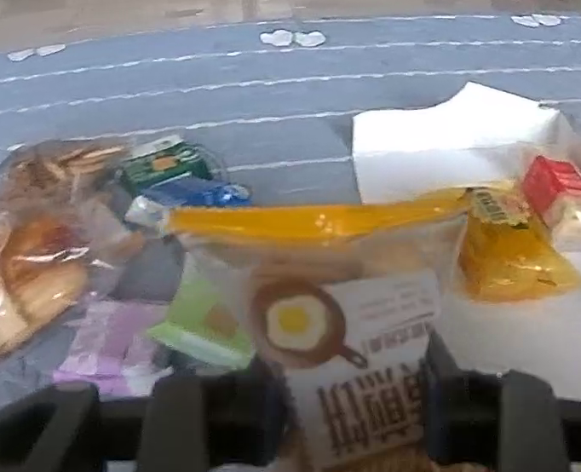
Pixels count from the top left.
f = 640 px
How far away does point (x=219, y=457) sit from the point where this was shot in centimetres?
Answer:
10 centimetres
Do you see a bread bag anywhere? Reply YES or NO.
Answer:
YES
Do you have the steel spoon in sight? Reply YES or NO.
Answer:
NO
